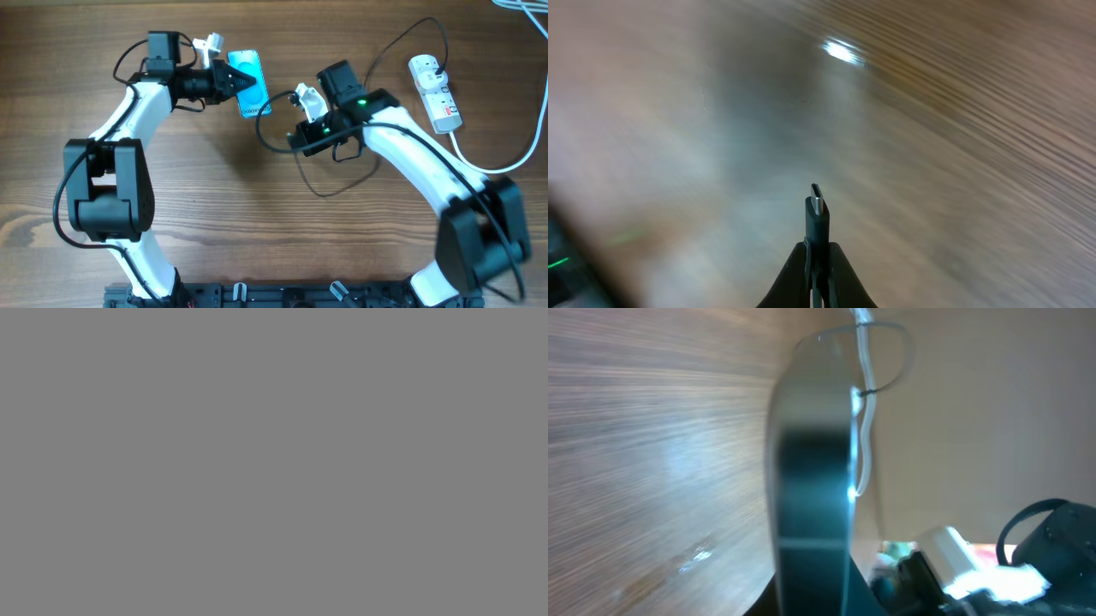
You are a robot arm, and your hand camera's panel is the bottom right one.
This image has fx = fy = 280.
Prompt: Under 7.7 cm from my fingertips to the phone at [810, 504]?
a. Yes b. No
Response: a.

